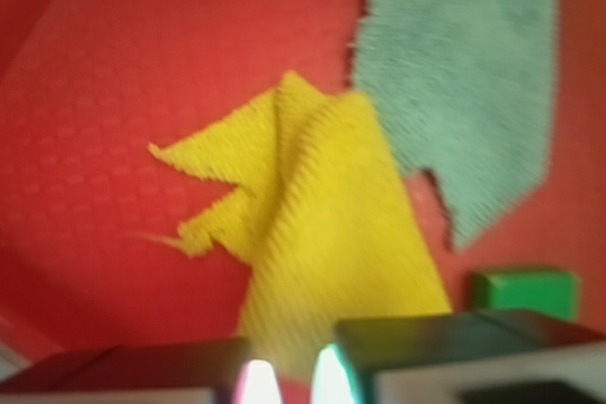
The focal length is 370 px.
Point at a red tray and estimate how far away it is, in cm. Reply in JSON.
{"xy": [89, 63], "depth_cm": 11.0}
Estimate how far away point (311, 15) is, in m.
0.109
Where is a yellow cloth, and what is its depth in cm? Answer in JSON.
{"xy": [335, 176], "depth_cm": 10.0}
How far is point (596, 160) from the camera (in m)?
0.115
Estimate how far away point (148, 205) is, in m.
0.115
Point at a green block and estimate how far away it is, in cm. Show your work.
Location: (549, 291)
Edge pixels: (472, 282), (578, 297)
Size in the image = sqrt((578 - 472)^2 + (297 - 282)^2) = 107 px
True size ≈ 3.2 cm
Depth = focal length * true size / size in the image = 370 * 3.2 / 107 = 11.1 cm
